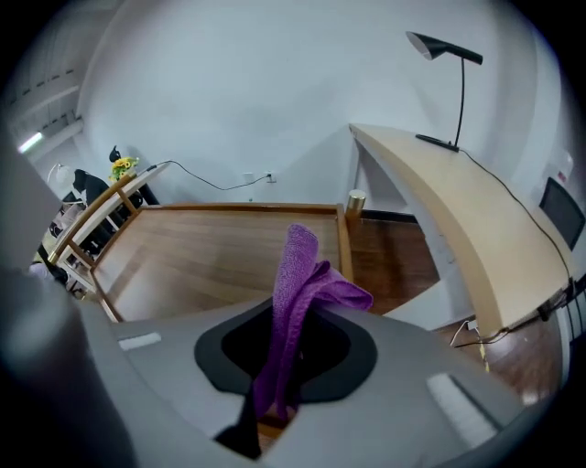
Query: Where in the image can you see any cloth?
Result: [298, 274]
